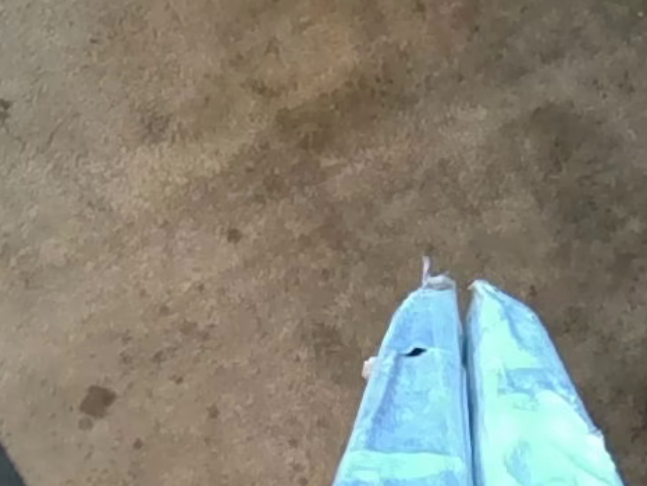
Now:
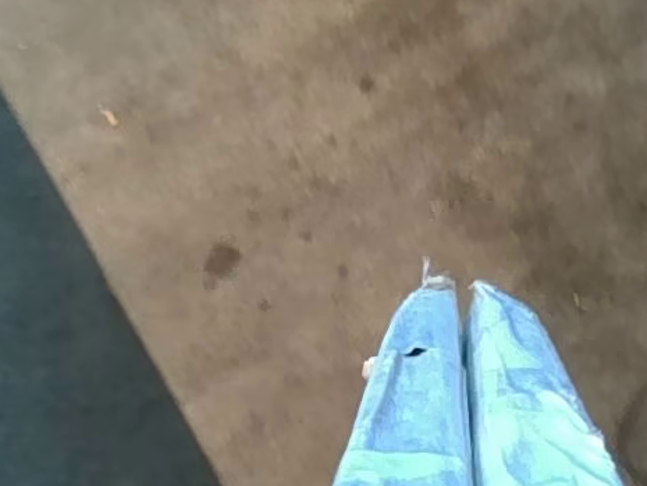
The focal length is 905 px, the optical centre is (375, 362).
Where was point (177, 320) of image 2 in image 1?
[54, 457]
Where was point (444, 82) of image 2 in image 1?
[308, 233]
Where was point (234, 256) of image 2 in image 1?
[108, 397]
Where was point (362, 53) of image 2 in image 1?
[228, 204]
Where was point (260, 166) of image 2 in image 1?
[132, 311]
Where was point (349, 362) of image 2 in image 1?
out of view
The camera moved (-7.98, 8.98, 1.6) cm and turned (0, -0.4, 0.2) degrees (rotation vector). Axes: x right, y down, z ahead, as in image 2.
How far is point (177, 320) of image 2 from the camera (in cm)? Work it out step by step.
Same point in image 1: (54, 457)
Lens distortion: small
Without the rotation = (54, 457) rotated by (0, 0.4, -0.2) degrees = (61, 458)
Disparity in y = 458 − 320 = 138 px
Pixels from centre = 458 − 362 = 96 px
Depth = (focal length × move down − pixels from centre × move ahead) / disparity = (905 × 8.98 − 96 × 1.6) / 138 = (8126.9 − 153.6) / 138 = 7973.3 / 138 = 57.8 cm
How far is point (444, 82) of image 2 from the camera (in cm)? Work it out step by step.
Same point in image 1: (308, 233)
Lens distortion: small
Without the rotation = (308, 233) rotated by (0, 0.4, -0.2) degrees = (314, 233)
Disparity in y = 233 − 82 = 151 px
Pixels from centre = 233 − 362 = -129 px
Depth = (focal length × move down − pixels from centre × move ahead) / disparity = (905 × 8.98 − (-129) × 1.6) / 151 = (8126.9 − (-206.4)) / 151 = 8333.3 / 151 = 55.2 cm
